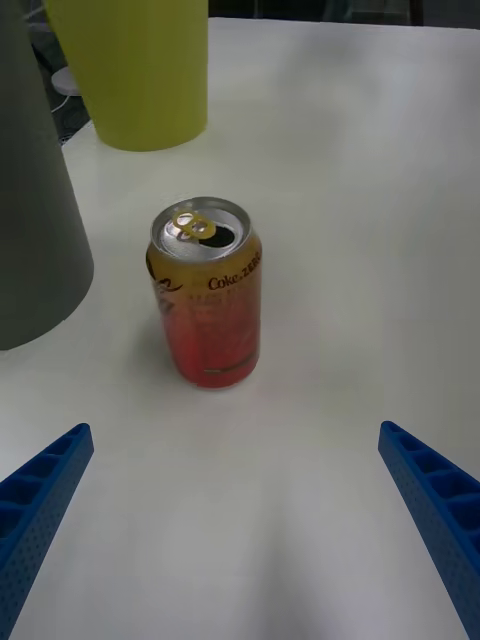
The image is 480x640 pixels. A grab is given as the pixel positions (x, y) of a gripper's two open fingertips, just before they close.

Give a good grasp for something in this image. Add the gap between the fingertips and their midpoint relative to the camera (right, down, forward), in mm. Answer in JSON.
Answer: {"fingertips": [[135, 279], [278, 263]], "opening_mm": 85, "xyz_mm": [-18, -30, 232]}

